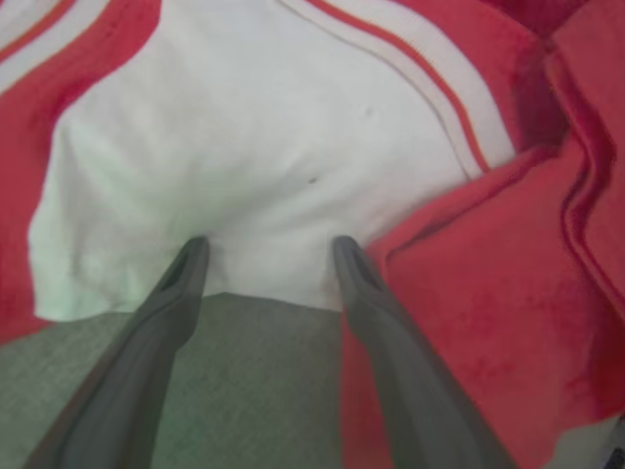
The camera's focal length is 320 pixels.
What's the distance to the white sleeve located at [261, 143] from the camera position? Give it in m. Answer in a sentence.
The range from the camera to the white sleeve located at [261, 143] is 0.095 meters.

Need to know if the point at [137, 349] is further from the camera than the point at [481, 256].
no

Is the point at [54, 361] out past 0.054 meters from the camera?
yes

Estimate, in the real 3D scene, the distance from the white sleeve located at [261, 143] to the point at [481, 256]. Give it in m. Answer in a sentence.
A string stretched from the white sleeve located at [261, 143] to the point at [481, 256] would measure 0.079 meters.

how far is the point at [383, 245] from the point at [54, 361] in real life
Give it in m. Answer in a sentence.
The segment joining the point at [54, 361] and the point at [383, 245] has a length of 0.101 meters.

